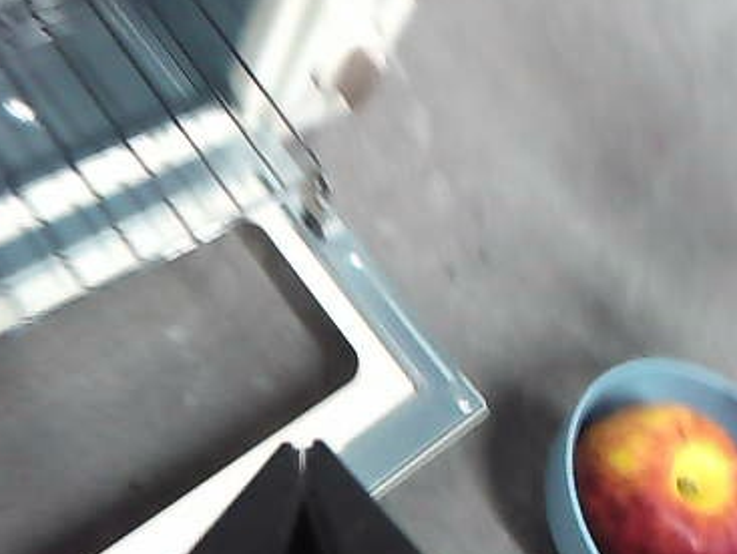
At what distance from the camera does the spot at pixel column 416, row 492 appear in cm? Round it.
Approximately 42 cm.
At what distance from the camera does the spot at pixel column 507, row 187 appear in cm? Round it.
Approximately 52 cm.
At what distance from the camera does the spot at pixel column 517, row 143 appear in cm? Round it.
Approximately 54 cm.
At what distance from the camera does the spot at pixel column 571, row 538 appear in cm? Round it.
Approximately 39 cm.
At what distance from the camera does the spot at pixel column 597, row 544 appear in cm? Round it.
Approximately 41 cm.
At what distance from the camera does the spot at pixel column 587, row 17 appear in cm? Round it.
Approximately 62 cm.
